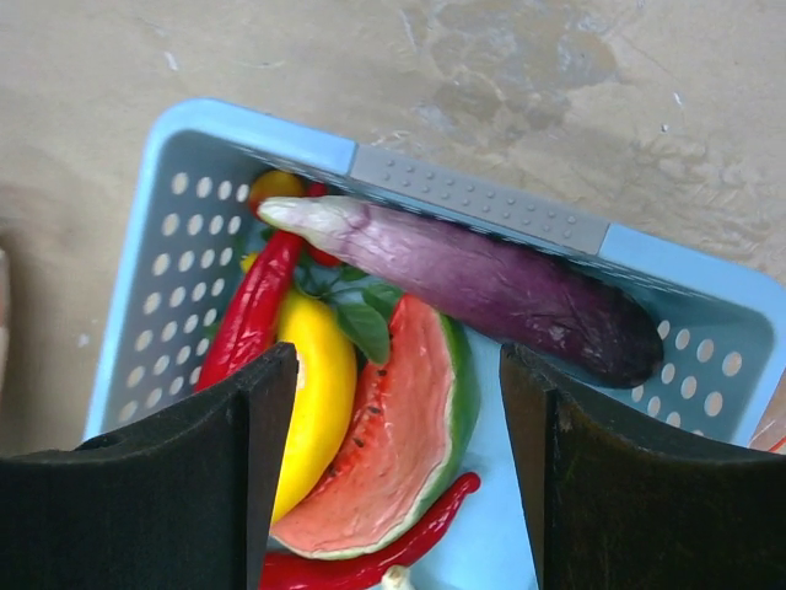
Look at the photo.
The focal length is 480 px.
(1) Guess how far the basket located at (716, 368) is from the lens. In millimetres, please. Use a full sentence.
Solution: The z-distance from the camera to the basket located at (716, 368) is 165 mm.
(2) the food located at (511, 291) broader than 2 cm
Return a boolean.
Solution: true
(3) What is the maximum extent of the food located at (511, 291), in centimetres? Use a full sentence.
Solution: The overall length of the food located at (511, 291) works out to 16.0 cm.
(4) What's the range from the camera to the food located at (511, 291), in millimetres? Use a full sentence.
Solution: Seen from the camera, the food located at (511, 291) lies at a depth of 190 mm.
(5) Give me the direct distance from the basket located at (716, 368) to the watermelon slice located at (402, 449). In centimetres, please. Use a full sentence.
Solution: Going straight from the basket located at (716, 368) to the watermelon slice located at (402, 449) covers 12.5 cm.
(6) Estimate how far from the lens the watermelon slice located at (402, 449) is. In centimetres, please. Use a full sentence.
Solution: Relative to the camera, the watermelon slice located at (402, 449) sits at a depth of 21.0 cm.
